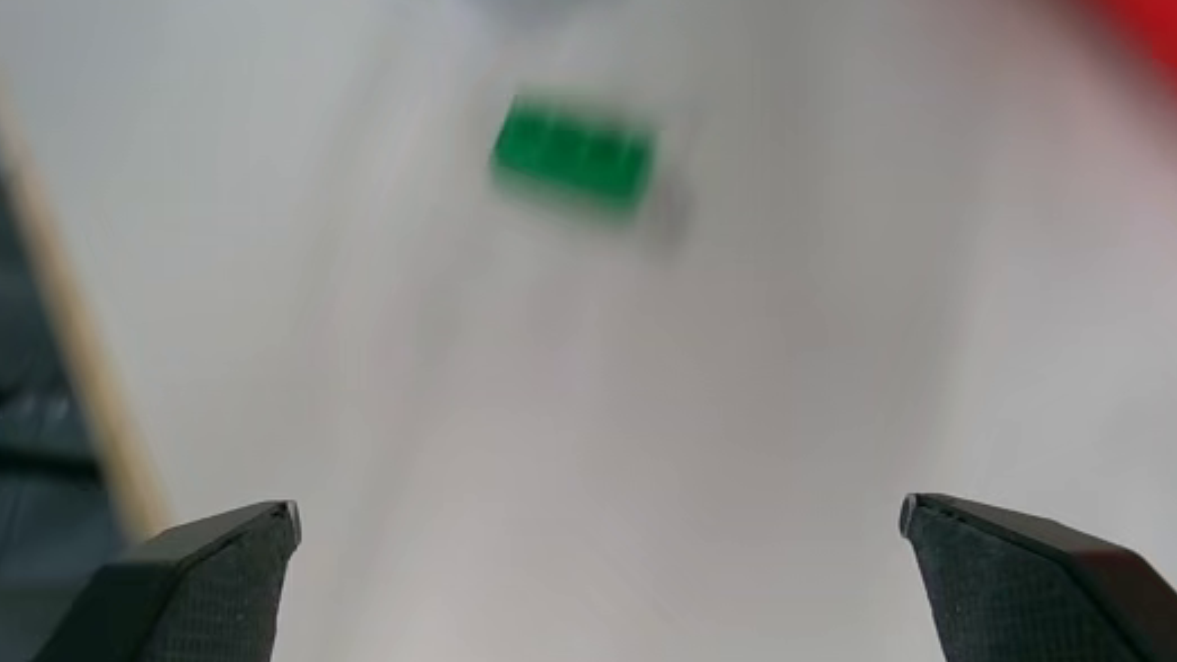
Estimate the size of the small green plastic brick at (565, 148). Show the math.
Physical size: about 3.4 cm
Endpoints: (503, 128), (650, 177)
Size in pixels = sqrt((650 - 503)^2 + (177 - 128)^2) = 155 px
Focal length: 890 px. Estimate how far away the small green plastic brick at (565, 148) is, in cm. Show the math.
Distance from the camera = focal length * physical size / size in pixels = 890 * 3.4 / 155 = 19.5 cm
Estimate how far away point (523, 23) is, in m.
0.215
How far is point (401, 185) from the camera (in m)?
0.205
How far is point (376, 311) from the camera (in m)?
0.196
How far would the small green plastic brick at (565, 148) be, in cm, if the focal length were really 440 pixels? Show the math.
Distance from the camera = focal length * physical size / size in pixels = 440 * 3.4 / 155 = 9.7 cm
